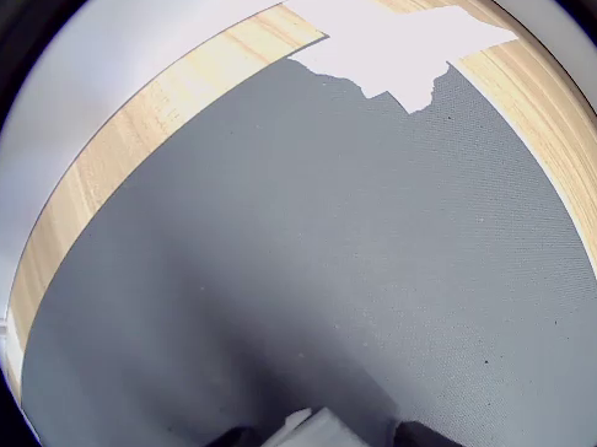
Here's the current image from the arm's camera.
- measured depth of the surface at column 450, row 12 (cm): 11
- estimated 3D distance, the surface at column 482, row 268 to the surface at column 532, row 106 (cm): 8
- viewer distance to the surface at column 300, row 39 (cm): 10
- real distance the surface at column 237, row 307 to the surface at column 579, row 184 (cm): 13
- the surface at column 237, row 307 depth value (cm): 9
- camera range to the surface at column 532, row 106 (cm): 10
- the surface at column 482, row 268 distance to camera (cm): 9
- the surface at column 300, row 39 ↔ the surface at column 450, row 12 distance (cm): 8
